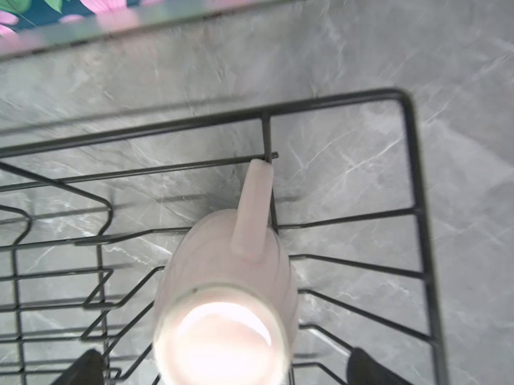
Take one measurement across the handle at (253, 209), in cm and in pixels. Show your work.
Real size ~ 1.4 cm
Edge pixels: (238, 206), (268, 212)
Size in pixels = sqrt((268 - 238)**2 + (212 - 206)**2) = 31 px
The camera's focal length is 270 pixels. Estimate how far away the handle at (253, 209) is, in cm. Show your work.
Depth = focal length * real size / size in pixels = 270 * 1.4 / 31 = 12.2 cm
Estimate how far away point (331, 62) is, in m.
0.232
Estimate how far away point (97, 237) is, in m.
0.248
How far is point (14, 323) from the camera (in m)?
0.255
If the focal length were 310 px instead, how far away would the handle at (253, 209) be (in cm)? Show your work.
Depth = focal length * real size / size in pixels = 310 * 1.4 / 31 = 14.0 cm
